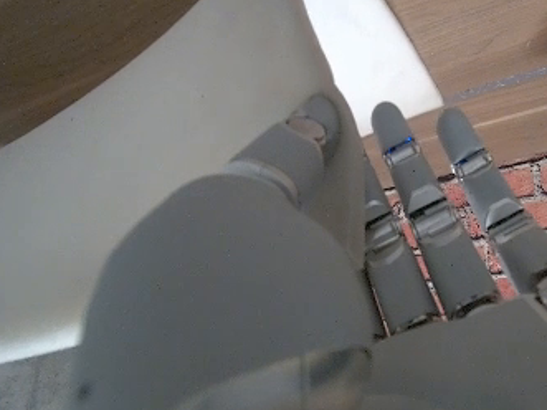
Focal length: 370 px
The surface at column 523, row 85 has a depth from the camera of 488mm.
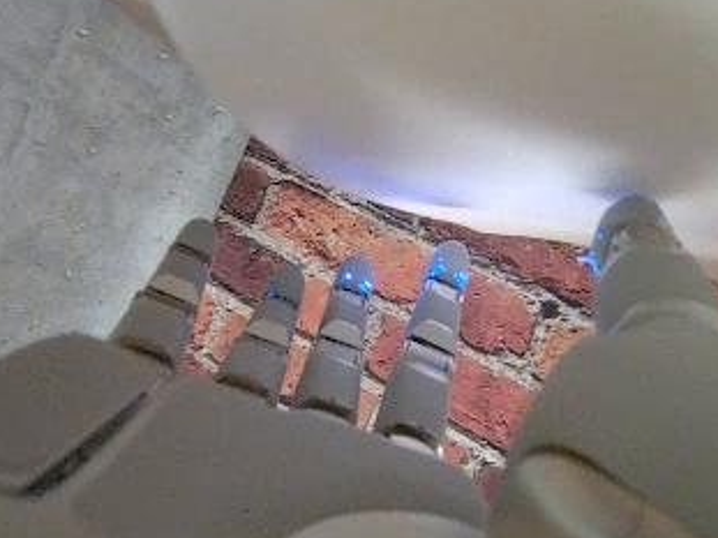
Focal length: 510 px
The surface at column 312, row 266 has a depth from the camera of 528mm.
